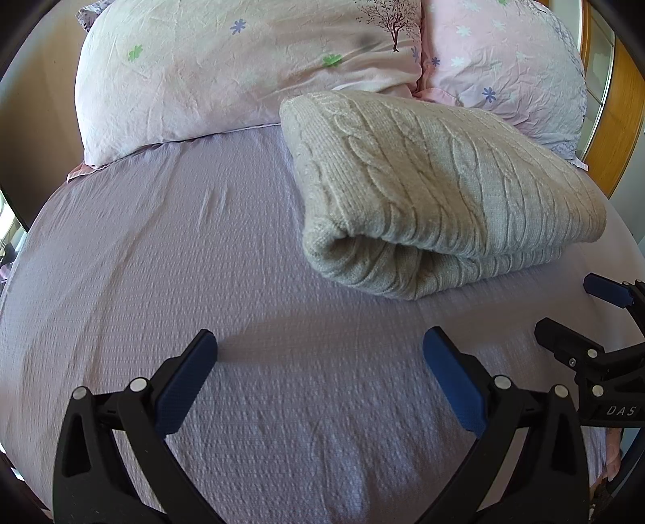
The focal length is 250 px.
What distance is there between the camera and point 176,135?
23.7 cm

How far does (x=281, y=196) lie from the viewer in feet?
0.553

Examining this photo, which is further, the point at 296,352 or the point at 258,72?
the point at 258,72

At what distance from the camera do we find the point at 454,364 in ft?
0.257

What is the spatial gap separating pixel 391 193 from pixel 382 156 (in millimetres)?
19

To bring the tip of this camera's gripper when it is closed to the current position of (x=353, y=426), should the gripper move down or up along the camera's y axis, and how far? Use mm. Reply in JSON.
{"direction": "down", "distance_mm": 35}

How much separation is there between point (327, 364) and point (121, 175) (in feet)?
1.027

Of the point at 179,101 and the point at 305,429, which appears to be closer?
the point at 305,429

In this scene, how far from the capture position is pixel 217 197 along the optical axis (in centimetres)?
17.2

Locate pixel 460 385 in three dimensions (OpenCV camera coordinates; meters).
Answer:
(0.050, 0.044, 0.071)

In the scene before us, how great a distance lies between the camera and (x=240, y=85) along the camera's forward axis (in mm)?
208

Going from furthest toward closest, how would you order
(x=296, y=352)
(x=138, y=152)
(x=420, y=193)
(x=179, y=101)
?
(x=138, y=152) > (x=179, y=101) > (x=296, y=352) > (x=420, y=193)

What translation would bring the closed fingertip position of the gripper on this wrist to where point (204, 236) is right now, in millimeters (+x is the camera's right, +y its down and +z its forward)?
(-75, -52, 17)

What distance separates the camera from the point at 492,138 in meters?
0.105

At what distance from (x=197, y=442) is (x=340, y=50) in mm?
352

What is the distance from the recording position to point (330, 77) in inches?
8.73

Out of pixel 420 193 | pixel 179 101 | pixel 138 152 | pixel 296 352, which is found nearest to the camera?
pixel 420 193

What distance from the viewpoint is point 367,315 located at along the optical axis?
120 mm

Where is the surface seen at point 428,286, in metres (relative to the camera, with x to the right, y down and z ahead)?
(0.055, 0.012, 0.118)

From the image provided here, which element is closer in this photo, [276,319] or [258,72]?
[276,319]

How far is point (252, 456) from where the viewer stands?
0.258 ft

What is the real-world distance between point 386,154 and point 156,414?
0.124 meters

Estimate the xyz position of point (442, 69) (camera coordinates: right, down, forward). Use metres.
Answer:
(0.174, -0.279, 0.243)

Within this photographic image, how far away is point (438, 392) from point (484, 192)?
0.097 meters

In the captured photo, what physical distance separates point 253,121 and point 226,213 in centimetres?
15.8

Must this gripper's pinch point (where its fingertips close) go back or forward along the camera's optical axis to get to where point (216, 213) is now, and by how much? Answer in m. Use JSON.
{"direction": "forward", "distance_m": 0.030}

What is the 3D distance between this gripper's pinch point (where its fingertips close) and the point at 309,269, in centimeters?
3.2
